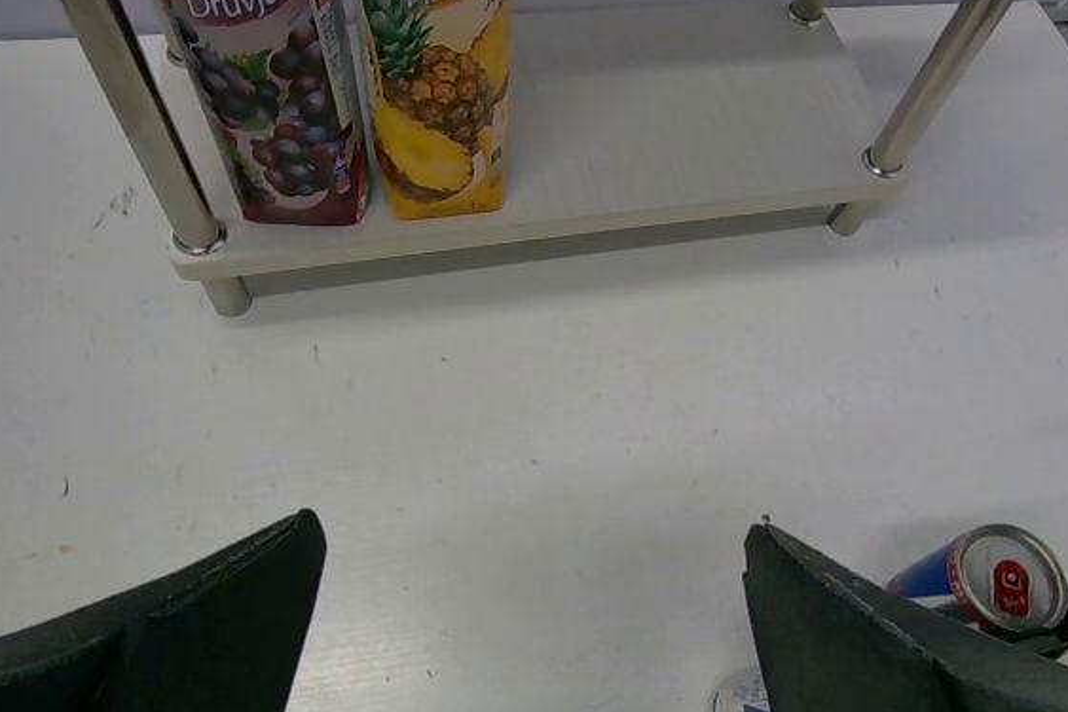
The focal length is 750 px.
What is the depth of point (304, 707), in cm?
39.6
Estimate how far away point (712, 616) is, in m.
0.44
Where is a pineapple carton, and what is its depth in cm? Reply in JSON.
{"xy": [439, 44], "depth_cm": 34.5}
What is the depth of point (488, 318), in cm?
50.8
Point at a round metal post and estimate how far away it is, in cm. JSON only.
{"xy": [907, 116], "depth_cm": 47.7}
